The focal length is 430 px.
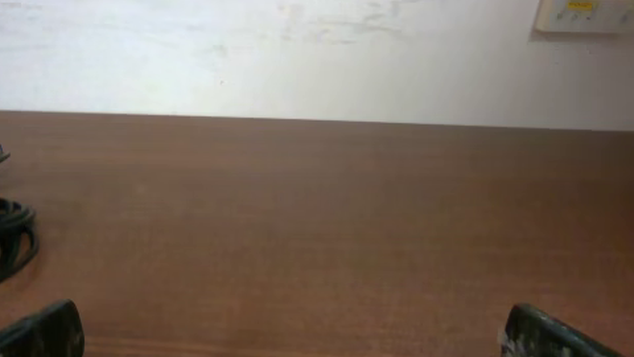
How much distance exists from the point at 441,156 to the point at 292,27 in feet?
0.84

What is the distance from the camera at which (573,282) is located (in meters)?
0.37

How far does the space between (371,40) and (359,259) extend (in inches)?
12.89

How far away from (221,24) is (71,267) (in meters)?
0.36

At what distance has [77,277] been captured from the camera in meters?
0.33

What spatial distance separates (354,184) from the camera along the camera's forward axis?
482 mm

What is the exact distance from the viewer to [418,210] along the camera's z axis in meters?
0.44

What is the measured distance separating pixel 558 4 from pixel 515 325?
0.58m

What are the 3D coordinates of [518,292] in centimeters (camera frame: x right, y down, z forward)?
(16.1, 9.2, 35.3)

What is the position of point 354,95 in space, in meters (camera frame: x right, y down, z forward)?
(0.053, -0.118, 0.615)

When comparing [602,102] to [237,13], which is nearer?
[237,13]

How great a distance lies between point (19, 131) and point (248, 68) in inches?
12.41

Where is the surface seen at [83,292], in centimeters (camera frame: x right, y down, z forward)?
(-17.8, 8.7, 31.6)

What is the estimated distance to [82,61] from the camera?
567mm

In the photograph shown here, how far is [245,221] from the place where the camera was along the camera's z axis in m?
0.41

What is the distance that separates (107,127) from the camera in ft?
1.86

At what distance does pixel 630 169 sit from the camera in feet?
1.82

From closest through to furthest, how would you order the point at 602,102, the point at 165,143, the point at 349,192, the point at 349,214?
the point at 349,214
the point at 349,192
the point at 165,143
the point at 602,102

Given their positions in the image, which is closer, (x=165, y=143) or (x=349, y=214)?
(x=349, y=214)

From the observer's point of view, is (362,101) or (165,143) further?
(362,101)

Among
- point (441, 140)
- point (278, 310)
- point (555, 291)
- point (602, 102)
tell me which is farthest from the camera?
point (602, 102)

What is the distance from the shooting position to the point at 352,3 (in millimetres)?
551

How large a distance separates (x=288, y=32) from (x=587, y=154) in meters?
0.43
